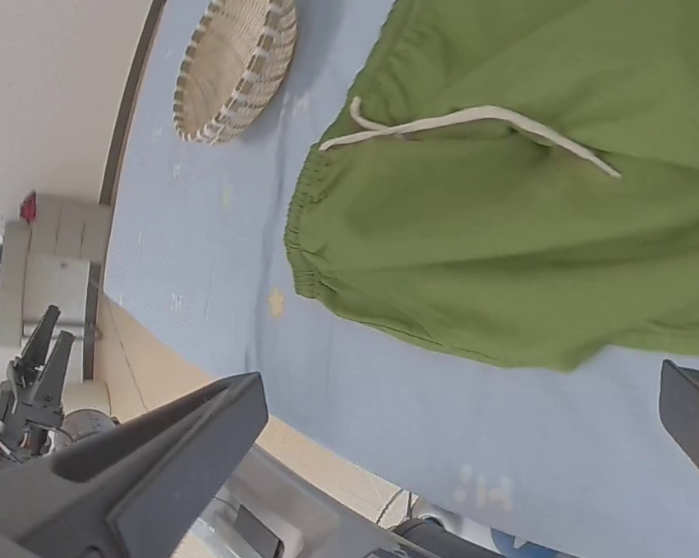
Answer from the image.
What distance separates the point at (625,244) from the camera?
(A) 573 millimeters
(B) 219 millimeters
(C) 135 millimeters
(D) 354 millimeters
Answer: (B) 219 millimeters
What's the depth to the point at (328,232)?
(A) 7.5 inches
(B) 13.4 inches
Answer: (B) 13.4 inches
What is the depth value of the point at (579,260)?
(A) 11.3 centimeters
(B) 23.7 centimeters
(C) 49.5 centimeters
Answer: (B) 23.7 centimeters
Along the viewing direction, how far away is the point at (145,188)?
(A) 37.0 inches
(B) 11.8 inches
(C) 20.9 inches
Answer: (A) 37.0 inches
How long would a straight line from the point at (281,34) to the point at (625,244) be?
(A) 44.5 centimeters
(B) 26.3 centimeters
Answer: (A) 44.5 centimeters
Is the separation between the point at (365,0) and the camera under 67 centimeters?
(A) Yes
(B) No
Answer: (A) Yes
